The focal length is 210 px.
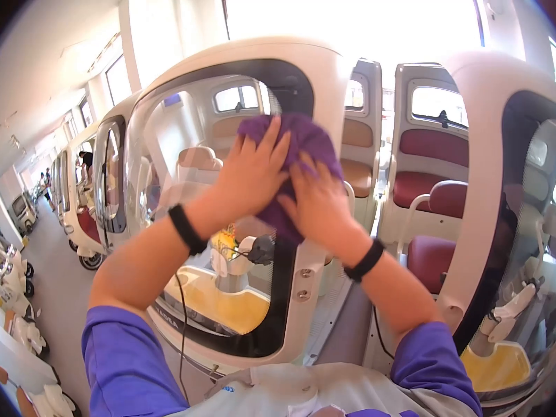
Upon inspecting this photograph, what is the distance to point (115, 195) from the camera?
1.067m

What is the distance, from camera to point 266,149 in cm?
30.7

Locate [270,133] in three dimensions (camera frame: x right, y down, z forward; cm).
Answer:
(-1.1, -11.5, 31.3)

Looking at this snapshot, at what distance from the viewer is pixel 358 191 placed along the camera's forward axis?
1407 millimetres

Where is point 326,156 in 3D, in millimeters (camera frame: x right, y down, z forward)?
(78, -84, 330)

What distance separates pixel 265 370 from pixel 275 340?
8.13 inches

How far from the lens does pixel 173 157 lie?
86.84 inches

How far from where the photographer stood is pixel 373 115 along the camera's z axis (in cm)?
135.7

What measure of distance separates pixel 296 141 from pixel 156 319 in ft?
2.476

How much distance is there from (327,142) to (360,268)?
19.9 cm

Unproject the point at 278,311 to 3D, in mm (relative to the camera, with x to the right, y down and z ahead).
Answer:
(1, 218, 415)

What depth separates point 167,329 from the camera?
569 mm

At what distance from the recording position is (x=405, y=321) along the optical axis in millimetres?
246

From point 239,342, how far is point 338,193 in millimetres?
673

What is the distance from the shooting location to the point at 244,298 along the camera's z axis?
0.714 m

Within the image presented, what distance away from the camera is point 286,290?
401mm
